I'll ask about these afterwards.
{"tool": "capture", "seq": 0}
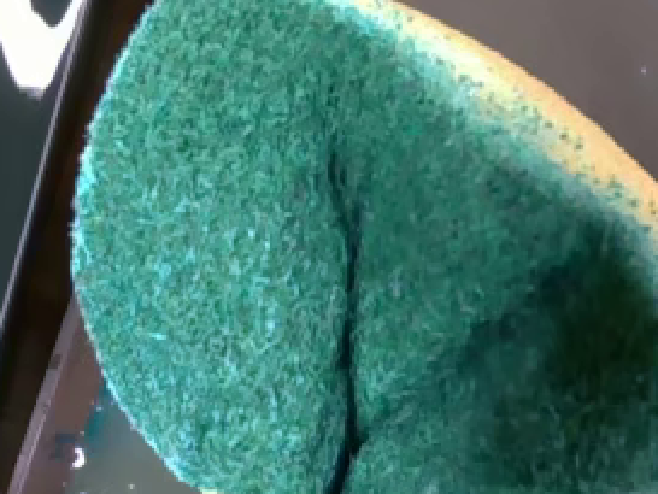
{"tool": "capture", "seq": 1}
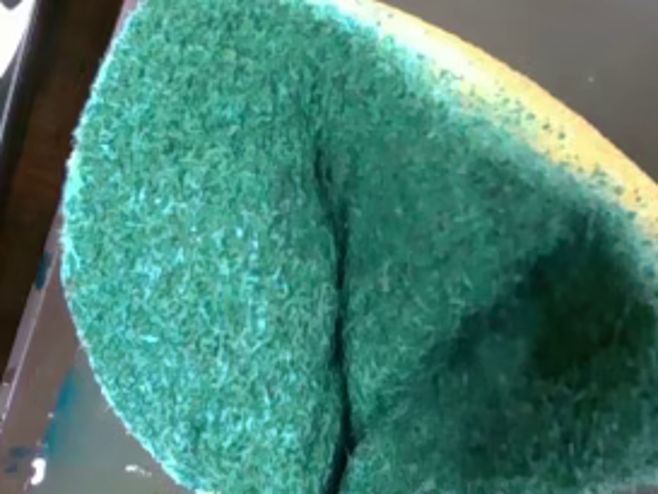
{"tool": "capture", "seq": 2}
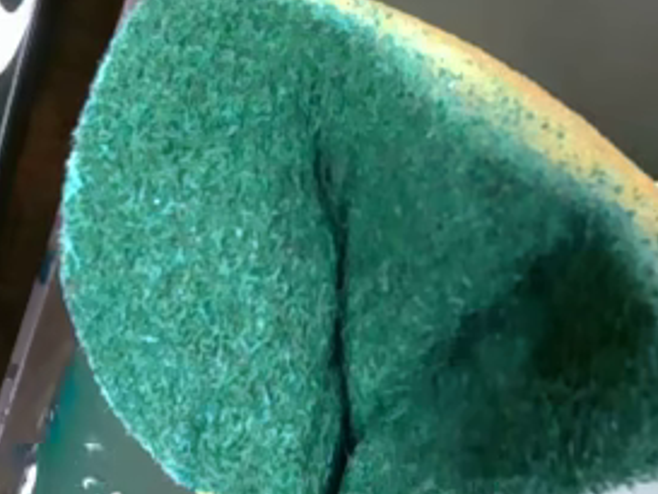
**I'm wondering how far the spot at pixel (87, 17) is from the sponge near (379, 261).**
141mm

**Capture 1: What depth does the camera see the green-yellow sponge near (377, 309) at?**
76mm

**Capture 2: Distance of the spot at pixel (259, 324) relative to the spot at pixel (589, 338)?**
31mm

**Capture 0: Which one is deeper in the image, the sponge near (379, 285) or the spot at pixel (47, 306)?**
the spot at pixel (47, 306)

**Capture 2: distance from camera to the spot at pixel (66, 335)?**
202mm

